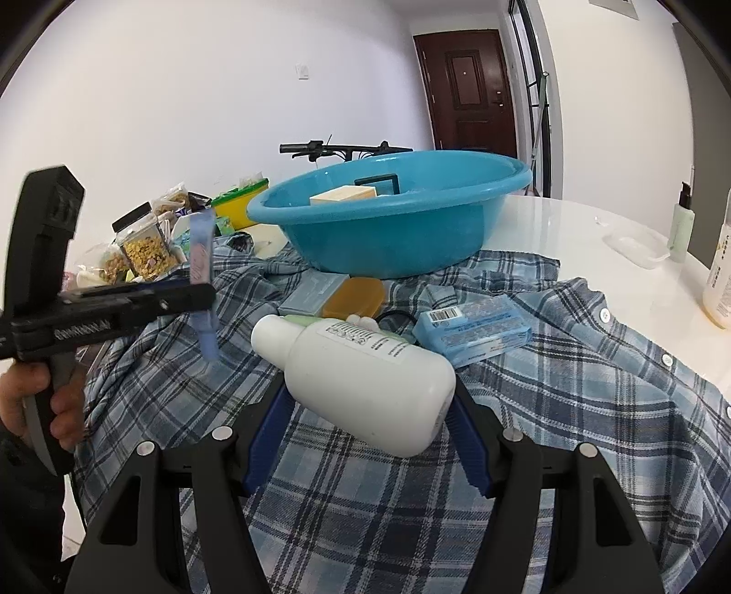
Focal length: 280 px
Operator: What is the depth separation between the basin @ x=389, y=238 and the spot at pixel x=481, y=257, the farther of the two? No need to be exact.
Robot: about 6 centimetres
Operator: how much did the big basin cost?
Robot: Can't tell from a photo.
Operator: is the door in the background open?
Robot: No, the door is shut.
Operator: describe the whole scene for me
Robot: A gripper is at a white table with a plaid shirt spread over it, and a white bottle sits between its jaws. A large blue basin and some small packages are behind the bottle, with jars and bags cluttered on the left. A hand at the left edge holds a second black gripper, and there's a dark door at the back of the room.
